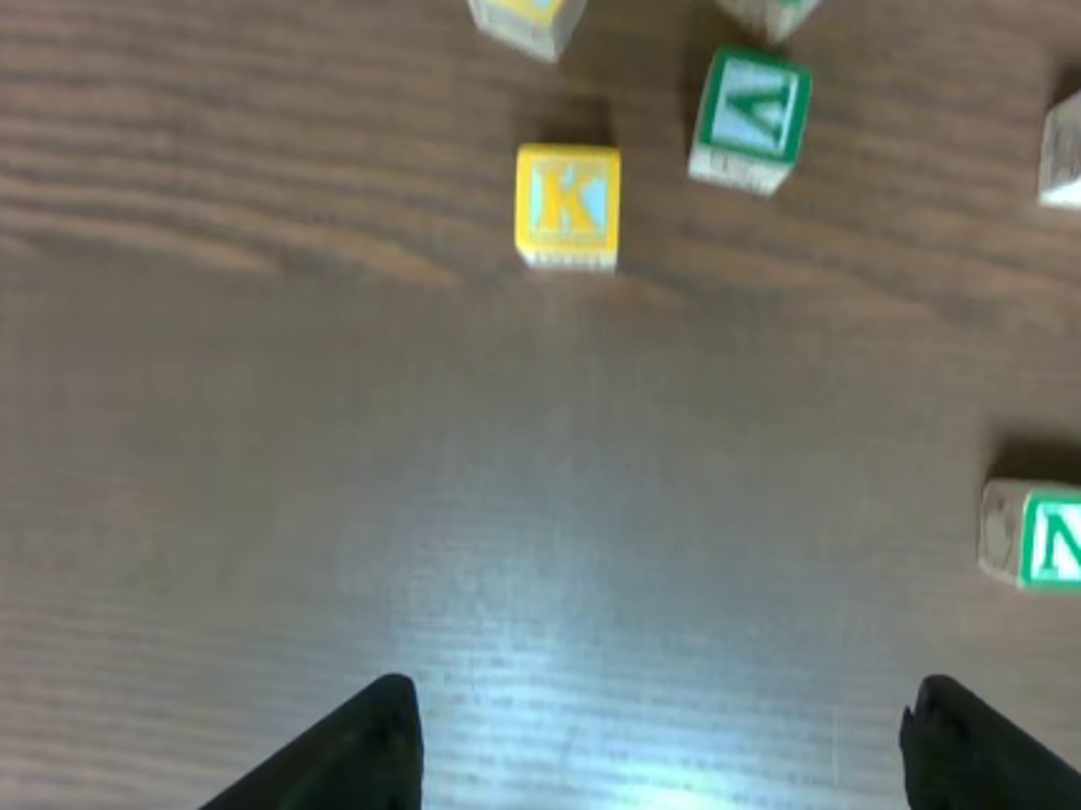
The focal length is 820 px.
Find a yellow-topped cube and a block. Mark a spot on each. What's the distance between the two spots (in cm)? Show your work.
Yellow-topped cube: at (515, 23), depth ≈ 24.6 cm
Block: at (761, 86), depth ≈ 24.0 cm
Difference across the image ≈ 7.7 cm
Depth difference = 24.6 − 24.0 = 0.6 cm
Distance = √(difference across the image² + depth difference²) = √(7.7² + 0.6²) = 7.7 cm
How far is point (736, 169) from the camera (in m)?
0.253
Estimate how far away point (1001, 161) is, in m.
0.275
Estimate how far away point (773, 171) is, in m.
0.248
